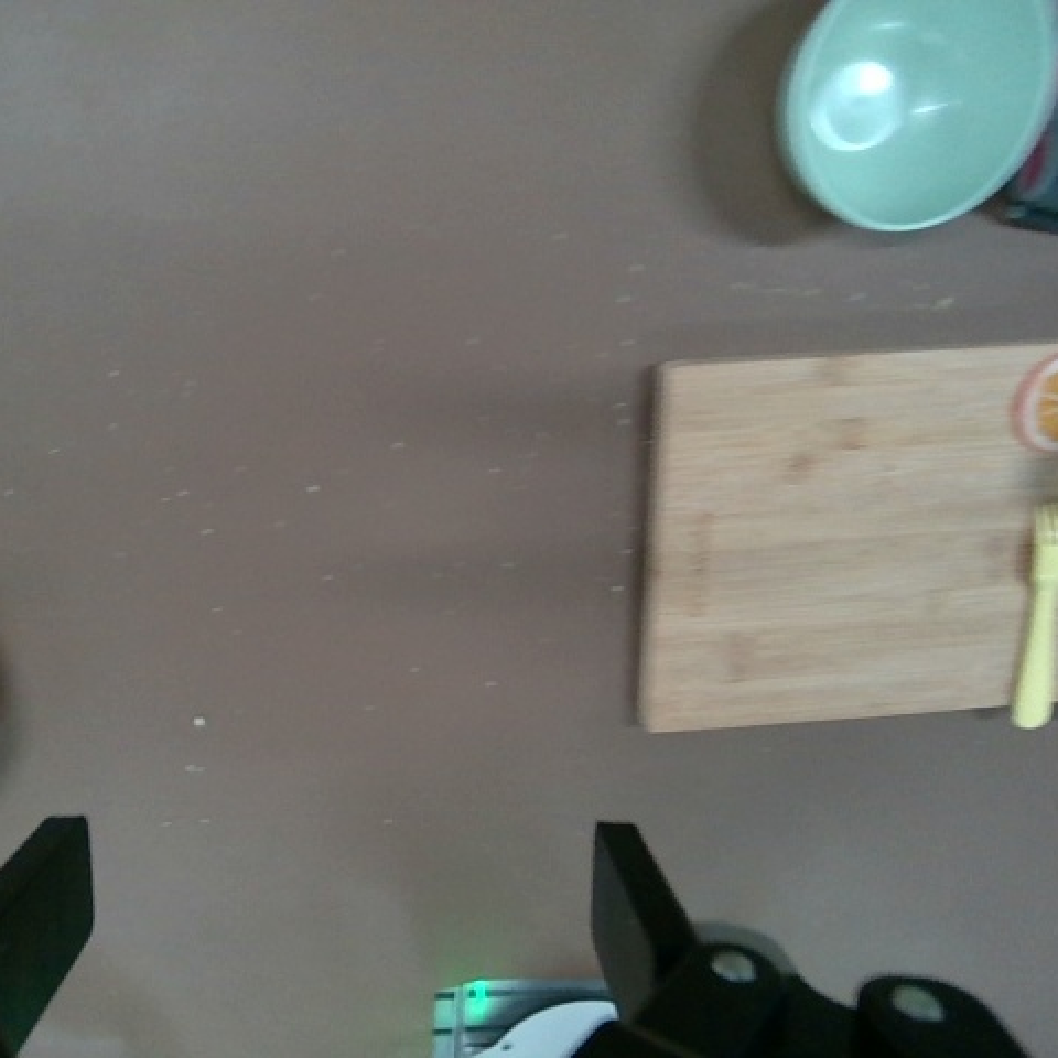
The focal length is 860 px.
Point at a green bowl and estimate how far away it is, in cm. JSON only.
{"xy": [918, 100], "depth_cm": 42.3}
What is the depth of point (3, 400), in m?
0.47
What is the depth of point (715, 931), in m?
0.63
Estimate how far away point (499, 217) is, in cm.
44.9
